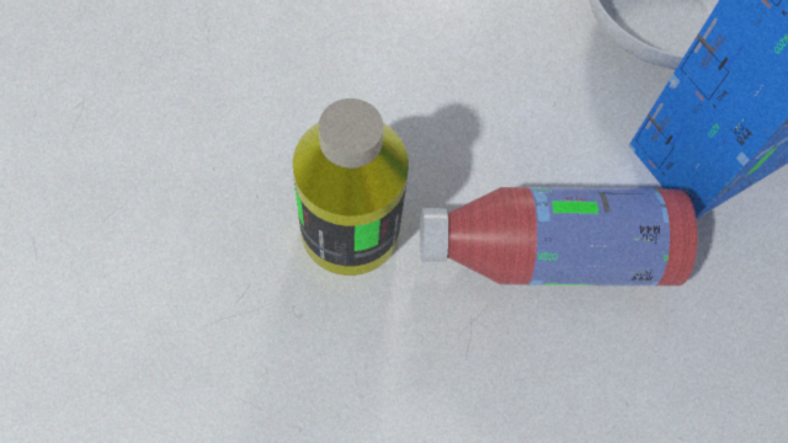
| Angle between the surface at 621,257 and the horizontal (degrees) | 48 |
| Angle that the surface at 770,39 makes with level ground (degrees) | 90 |
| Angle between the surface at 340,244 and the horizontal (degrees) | 90 |
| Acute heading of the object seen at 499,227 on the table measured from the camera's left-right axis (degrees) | 1 |
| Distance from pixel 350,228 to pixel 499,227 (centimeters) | 8.1 |
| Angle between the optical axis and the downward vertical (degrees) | 25 |
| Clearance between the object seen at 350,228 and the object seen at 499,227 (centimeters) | 1.1 |
